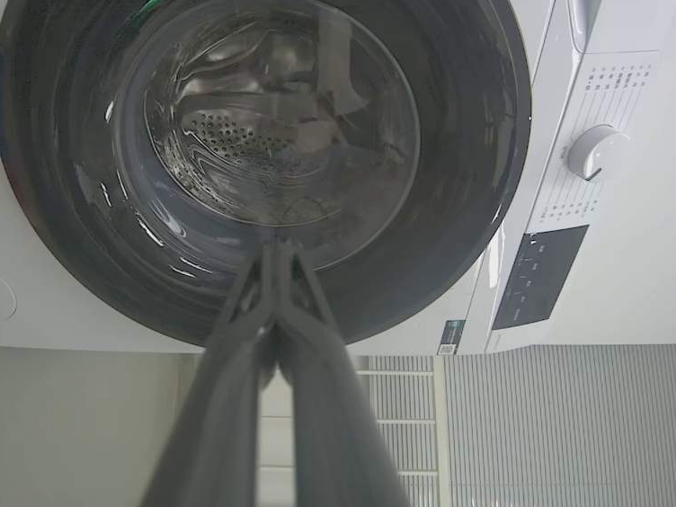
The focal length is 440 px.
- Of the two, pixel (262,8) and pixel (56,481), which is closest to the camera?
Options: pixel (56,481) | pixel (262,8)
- pixel (262,8)
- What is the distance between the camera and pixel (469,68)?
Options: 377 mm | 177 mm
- 377 mm
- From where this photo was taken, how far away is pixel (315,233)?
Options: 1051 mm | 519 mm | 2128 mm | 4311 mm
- 519 mm
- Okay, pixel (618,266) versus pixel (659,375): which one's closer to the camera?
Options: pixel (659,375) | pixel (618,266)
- pixel (618,266)
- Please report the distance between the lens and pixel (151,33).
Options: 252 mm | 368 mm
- 368 mm
